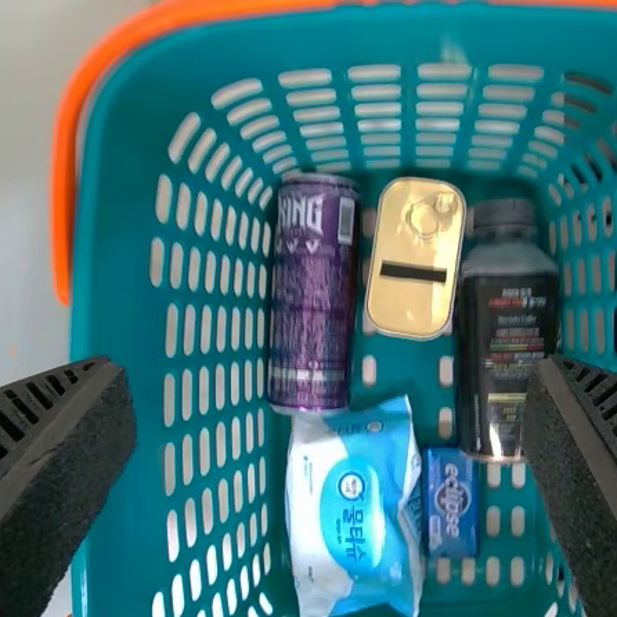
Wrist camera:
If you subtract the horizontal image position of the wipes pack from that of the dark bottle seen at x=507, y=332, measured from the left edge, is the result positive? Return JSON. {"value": "yes"}
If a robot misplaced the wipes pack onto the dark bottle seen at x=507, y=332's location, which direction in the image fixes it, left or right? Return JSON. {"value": "left"}
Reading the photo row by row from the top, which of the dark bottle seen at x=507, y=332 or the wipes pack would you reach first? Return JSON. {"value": "the dark bottle"}
